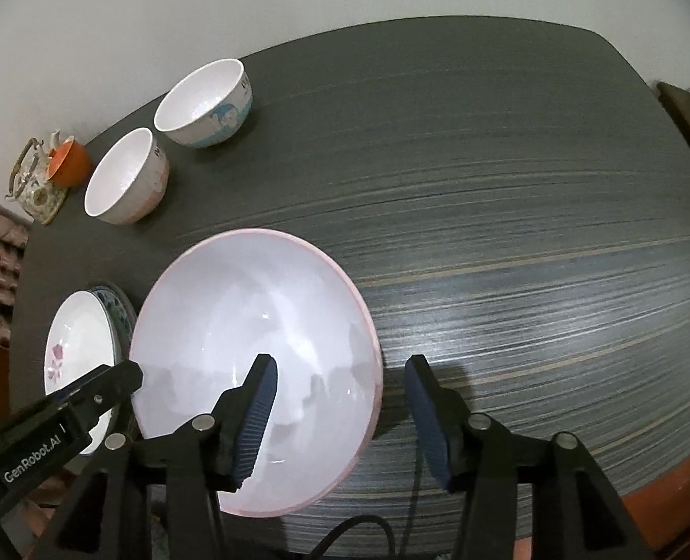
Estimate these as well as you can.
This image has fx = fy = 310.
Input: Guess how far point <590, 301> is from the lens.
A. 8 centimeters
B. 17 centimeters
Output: B
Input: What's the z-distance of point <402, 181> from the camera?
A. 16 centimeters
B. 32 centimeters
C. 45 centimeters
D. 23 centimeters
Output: D
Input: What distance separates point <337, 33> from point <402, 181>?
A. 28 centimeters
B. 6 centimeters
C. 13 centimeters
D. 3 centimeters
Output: A
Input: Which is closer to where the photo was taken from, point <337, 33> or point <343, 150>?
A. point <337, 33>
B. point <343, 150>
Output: B
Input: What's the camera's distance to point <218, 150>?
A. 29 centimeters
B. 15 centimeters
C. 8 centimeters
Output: A
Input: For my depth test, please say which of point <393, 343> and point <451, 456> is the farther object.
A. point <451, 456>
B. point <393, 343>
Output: B
